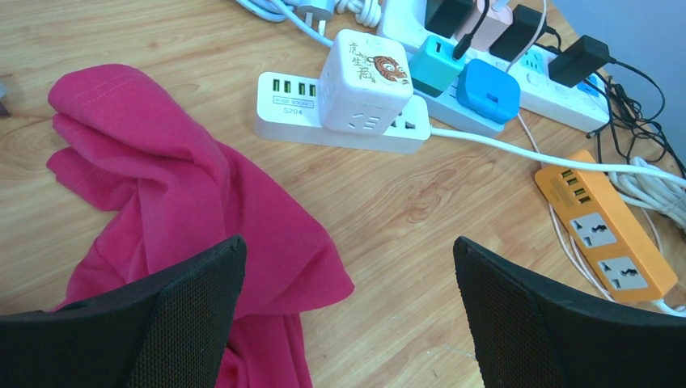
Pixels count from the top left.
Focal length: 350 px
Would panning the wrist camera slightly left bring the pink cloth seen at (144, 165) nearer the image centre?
yes
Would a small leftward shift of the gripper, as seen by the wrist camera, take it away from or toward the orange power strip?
away from
